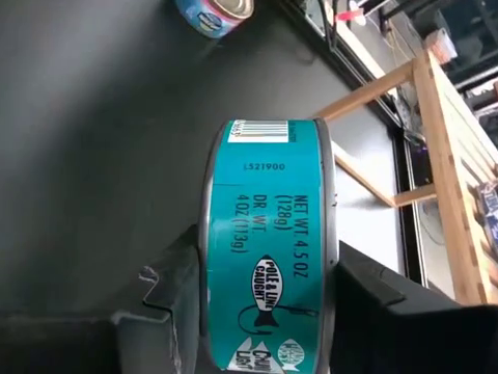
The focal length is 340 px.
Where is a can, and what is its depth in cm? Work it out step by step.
Pixel: (267, 221)
Endpoints: (199, 246), (337, 246)
Apparent span = 337 - 199 = 138 px
Actual span ~ 3.4 cm
Distance = focal length * actual span / apparent span = 340 * 3.4 / 138 = 8.4 cm
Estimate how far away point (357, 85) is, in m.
0.634
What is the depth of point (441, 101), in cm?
31.5
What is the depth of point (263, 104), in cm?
42.1
